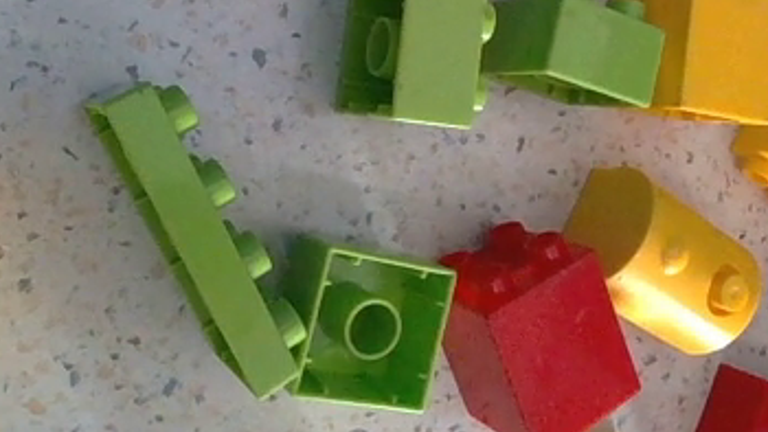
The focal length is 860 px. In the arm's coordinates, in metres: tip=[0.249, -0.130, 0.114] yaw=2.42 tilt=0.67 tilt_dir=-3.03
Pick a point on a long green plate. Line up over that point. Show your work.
Long green plate: at (198, 231)
Going straight down, the gripper lands at: (225, 283)
Error right in the picture ≈ -0.005 m
Error up in the picture ≈ 0.010 m
Picture right, in the arm's axes = (cos(yaw), sin(yaw)) = (cos(2.42), sin(2.42)) = (-0.751, 0.661)
Picture up, in the arm's axes = (-sin(yaw), cos(yaw)) = (-0.661, -0.751)
Move = error right × picture right + error up × picture up = -0.005 × (-0.751, 0.661) + 0.010 × (-0.661, -0.751) = (-0.003, -0.011) m
New position = tip + move = (0.249, -0.130) + (-0.003, -0.011) = (0.246, -0.141) m
Length of the move = √((-0.003)² + (-0.011)²) = 0.011 m
Lined up already (within 0.02 m)? 0.011 < 0.02, so yes
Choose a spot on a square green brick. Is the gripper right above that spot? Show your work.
Square green brick: at (367, 327)
Going straight down, the gripper lands at: (225, 283)
Error right in the picture ≈ 0.034 m
Error up in the picture ≈ -0.015 m
Picture right, in the arm's axes = (cos(yaw), sin(yaw)) = (cos(2.42), sin(2.42)) = (-0.751, 0.661)
Picture up, in the arm's axes = (-sin(yaw), cos(yaw)) = (-0.661, -0.751)
Move = error right × picture right + error up × picture up = 0.034 × (-0.751, 0.661) + (-0.015) × (-0.661, -0.751) = (-0.016, 0.034) m
New position = tip + move = (0.249, -0.130) + (-0.016, 0.034) = (0.233, -0.096) m
Length of the move = √((-0.016)² + 0.034²) = 0.038 m
Lined up (within 0.02 m)? 0.038 ≥ 0.02, so no
